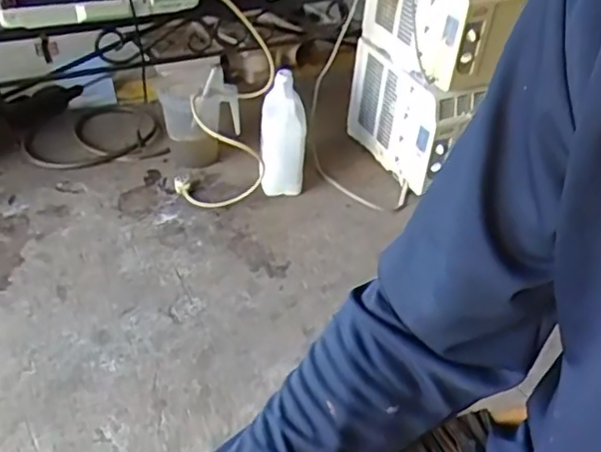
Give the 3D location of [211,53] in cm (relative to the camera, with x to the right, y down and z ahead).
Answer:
(-24.2, -46.7, 171.6)

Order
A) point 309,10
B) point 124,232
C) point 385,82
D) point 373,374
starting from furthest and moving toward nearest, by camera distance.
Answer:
point 309,10 → point 385,82 → point 124,232 → point 373,374

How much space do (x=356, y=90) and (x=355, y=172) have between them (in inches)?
9.21

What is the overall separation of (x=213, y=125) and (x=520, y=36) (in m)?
1.338

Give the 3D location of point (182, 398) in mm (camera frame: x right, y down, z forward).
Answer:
(-217, 316, 1162)

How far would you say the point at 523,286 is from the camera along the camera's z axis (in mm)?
368

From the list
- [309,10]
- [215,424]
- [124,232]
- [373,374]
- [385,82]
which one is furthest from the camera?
[309,10]

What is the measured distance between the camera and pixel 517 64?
326 mm

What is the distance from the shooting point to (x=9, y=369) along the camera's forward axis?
3.827 feet

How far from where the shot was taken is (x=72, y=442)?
108.7cm

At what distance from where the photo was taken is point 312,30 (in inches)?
87.77

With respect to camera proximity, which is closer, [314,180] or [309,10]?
[314,180]

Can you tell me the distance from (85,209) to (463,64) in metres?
0.972

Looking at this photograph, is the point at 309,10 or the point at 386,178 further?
the point at 309,10

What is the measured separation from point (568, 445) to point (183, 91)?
1533 mm

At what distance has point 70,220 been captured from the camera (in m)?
1.512

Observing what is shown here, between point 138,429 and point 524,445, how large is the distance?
814 mm

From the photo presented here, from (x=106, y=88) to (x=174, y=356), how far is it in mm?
943

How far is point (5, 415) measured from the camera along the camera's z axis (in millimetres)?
1126

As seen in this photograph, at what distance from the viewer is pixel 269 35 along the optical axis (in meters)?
1.917

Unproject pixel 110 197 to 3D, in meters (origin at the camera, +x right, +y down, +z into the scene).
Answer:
(-0.479, -0.072, 1.594)

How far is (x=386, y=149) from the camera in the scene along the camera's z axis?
1776mm

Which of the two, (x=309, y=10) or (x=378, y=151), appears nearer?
(x=378, y=151)
